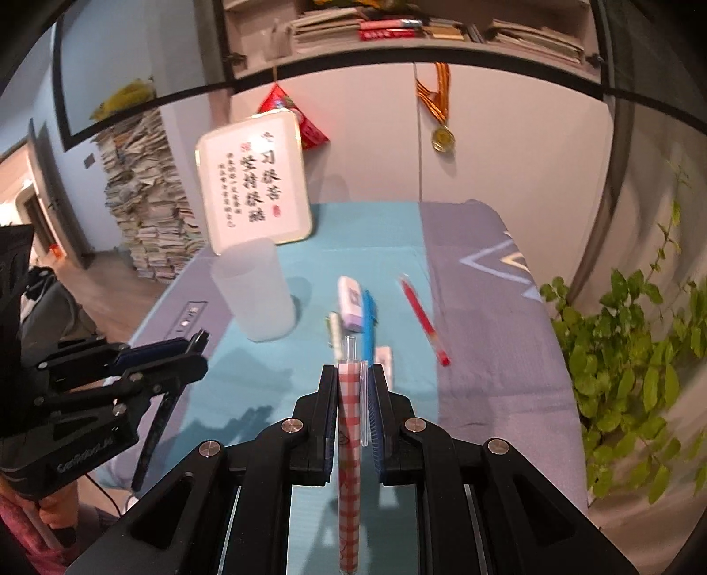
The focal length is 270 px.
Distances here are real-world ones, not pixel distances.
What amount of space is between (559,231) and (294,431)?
83.4 cm

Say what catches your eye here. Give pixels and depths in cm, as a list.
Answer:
- red-checked pen (349, 420): 11.0 cm

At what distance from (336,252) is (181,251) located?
3.547ft

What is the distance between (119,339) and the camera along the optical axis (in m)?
1.06

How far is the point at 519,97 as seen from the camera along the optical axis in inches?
15.72

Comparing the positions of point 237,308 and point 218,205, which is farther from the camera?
point 218,205

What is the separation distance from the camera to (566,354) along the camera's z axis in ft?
1.33

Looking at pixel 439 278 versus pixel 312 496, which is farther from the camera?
pixel 439 278

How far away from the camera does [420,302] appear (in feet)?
1.03

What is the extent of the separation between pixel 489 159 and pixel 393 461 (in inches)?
27.35

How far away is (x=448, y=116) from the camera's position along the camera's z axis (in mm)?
496

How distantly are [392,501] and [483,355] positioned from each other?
16.5 centimetres

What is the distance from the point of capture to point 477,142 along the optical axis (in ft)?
1.70

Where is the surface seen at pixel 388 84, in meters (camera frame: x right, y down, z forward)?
(0.087, -0.504, 0.478)

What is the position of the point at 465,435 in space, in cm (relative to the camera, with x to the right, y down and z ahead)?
(9.6, 11.2, 19.5)

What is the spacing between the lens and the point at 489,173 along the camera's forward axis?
1.847ft

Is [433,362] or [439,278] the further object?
[439,278]

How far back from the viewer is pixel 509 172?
21.30 inches
